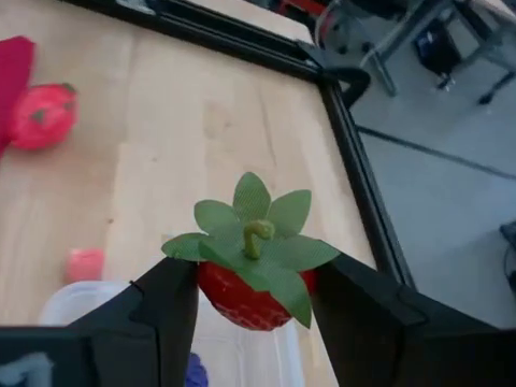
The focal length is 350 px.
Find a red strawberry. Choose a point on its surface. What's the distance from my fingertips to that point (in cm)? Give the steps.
Where the fingertips would meet: pixel (252, 254), depth ~ 10.9 cm
Red strawberry: pixel (43, 116), depth ~ 28.3 cm
Ahead = object depth - fingertip depth = 28.3 - 10.9 = 17.4 cm
Right of the fingertips ~ -15.4 cm
Down from the fingertips ~ -8.3 cm
Straight-line distance = sqrt(ahead**2 + right**2 + down**2) = sqrt(17.4**2 + (-15.4)**2 + (-8.3)**2) = 24.7 cm
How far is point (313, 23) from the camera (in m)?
2.416
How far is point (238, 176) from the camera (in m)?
0.388
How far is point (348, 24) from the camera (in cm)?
288.3
